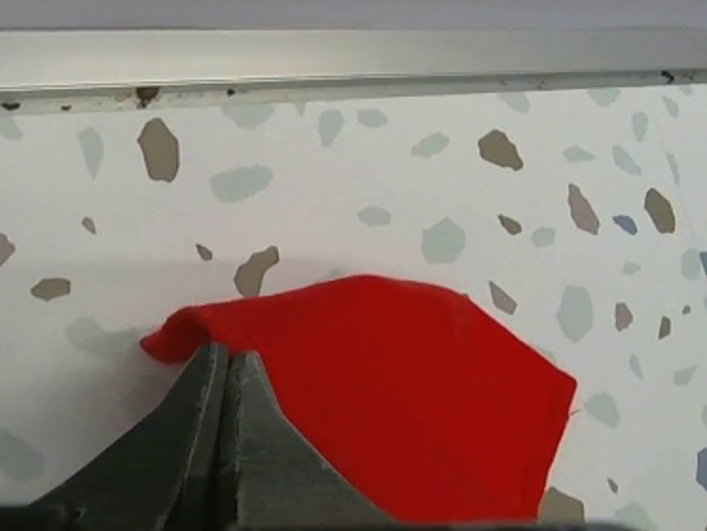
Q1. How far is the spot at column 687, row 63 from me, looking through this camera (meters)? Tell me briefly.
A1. Along the camera's viewing axis, the spot at column 687, row 63 is 0.347 meters out.

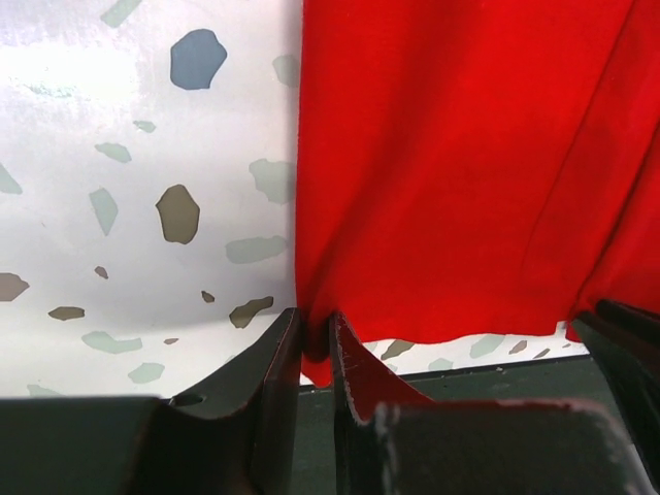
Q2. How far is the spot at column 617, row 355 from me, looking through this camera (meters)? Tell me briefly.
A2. Along the camera's viewing axis, the spot at column 617, row 355 is 0.169 meters out.

